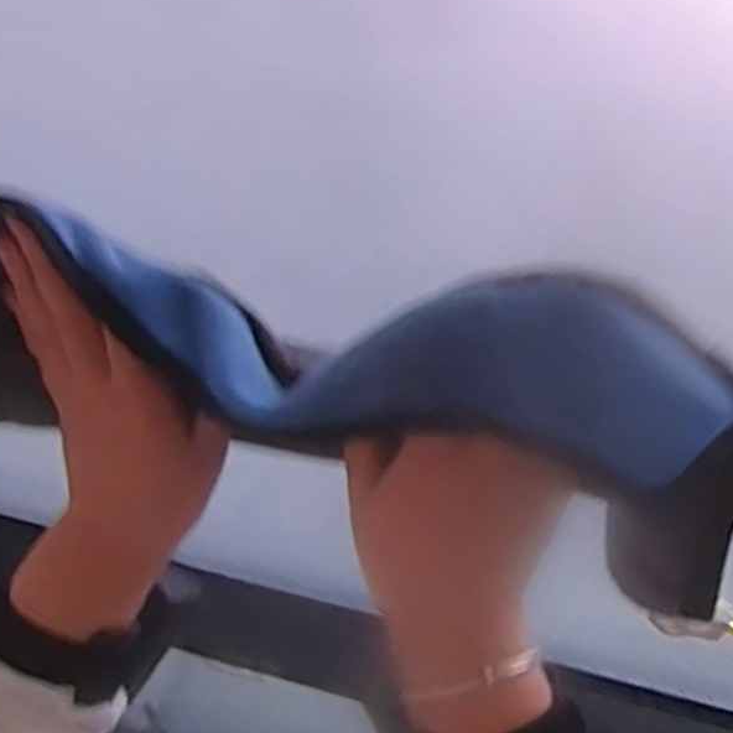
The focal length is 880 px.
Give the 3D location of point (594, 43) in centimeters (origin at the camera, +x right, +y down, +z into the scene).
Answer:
(19.9, -28.1, 77.9)

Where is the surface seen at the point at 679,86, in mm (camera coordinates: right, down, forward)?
(279, -250, 796)

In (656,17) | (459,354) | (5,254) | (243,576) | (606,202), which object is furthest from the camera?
(606,202)

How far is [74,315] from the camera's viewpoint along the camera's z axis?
0.35m

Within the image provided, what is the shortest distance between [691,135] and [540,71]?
0.15 metres

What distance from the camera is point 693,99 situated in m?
0.80

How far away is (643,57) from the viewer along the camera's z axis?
78.3 cm

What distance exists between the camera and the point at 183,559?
1.935 ft

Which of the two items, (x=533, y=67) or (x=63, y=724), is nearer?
(x=63, y=724)

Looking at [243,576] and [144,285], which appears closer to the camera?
[144,285]

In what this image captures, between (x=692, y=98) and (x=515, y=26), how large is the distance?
6.81 inches

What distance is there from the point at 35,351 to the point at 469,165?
0.56 meters

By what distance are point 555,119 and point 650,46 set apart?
0.331ft

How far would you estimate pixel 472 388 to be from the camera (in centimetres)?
29.6

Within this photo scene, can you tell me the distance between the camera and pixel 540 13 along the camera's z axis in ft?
2.50

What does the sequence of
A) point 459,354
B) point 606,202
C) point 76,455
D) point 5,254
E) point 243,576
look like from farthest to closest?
point 606,202
point 243,576
point 76,455
point 5,254
point 459,354

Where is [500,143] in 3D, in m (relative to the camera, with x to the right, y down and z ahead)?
(0.128, -0.212, 0.845)

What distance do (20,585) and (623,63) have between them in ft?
2.18

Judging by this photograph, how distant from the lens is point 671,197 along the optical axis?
0.84 meters

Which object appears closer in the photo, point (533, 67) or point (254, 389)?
point (254, 389)

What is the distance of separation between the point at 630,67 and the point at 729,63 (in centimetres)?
8.1

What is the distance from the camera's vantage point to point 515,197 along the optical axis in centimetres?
87.1

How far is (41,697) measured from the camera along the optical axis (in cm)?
37.0
